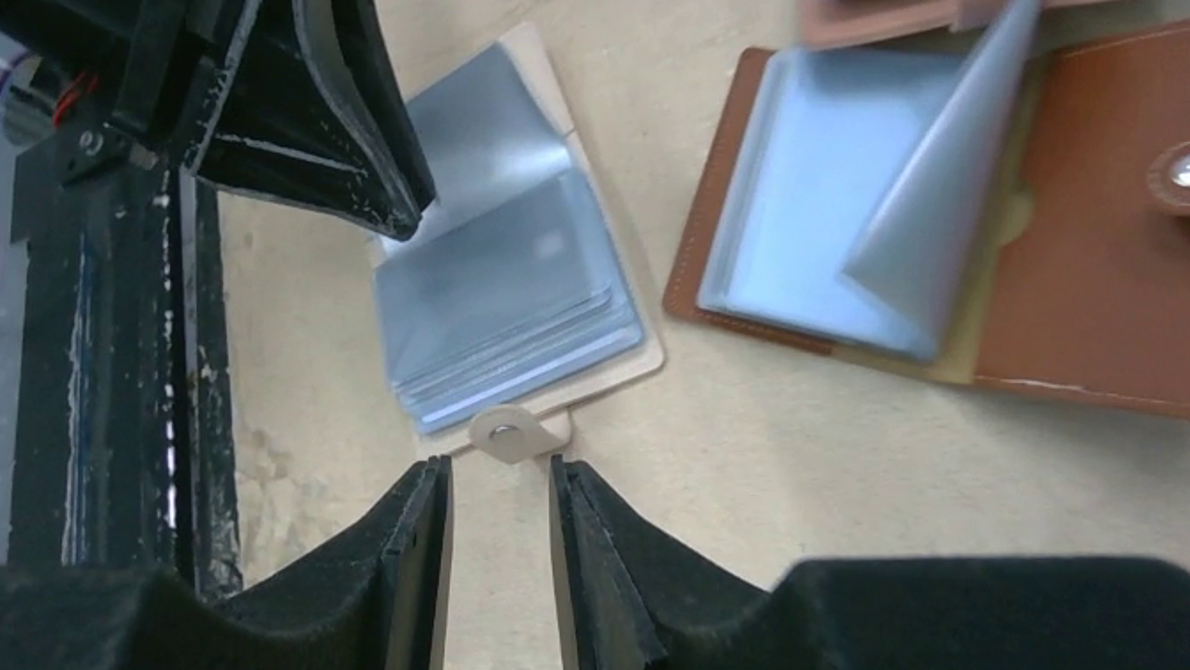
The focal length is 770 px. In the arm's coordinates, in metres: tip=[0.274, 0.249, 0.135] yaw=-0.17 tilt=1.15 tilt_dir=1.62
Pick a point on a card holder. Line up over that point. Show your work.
Card holder: pixel (1100, 314)
Going straight down, the gripper lands at: (667, 539)
Offset right in the image: about 0.125 m
Offset up in the image: about 0.048 m
Image right, in the arm's axes = (cos(yaw), sin(yaw)) = (cos(-0.17), sin(-0.17)) = (0.986, -0.169)
Image up, in the arm's axes = (-sin(yaw), cos(yaw)) = (0.169, 0.986)
Move = offset right * image right + offset up * image up = 0.125 * (0.986, -0.169) + 0.048 * (0.169, 0.986) = (0.131, 0.026) m
Goal = tip + move = (0.274, 0.249) + (0.131, 0.026) = (0.405, 0.275) m
Length of the move = sqrt(0.131^2 + 0.026^2) = 0.134 m
Lined up already (within 0.02 m)? 0.134 >= 0.02, so no
